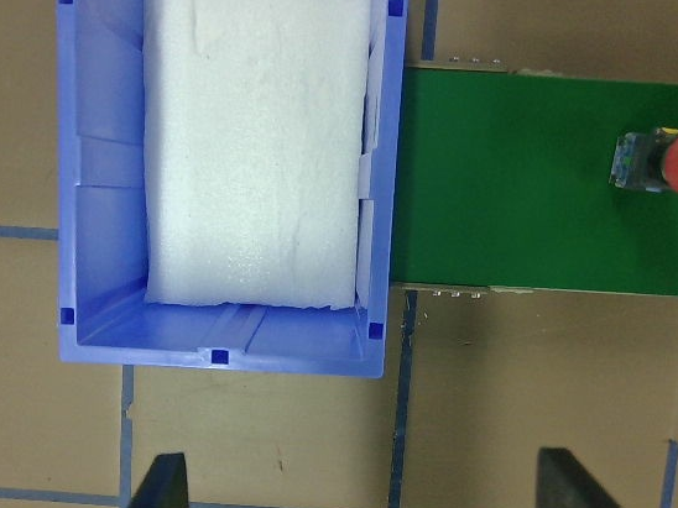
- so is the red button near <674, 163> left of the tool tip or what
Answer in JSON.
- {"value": false}
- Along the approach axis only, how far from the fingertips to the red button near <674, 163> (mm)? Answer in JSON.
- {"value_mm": 174}
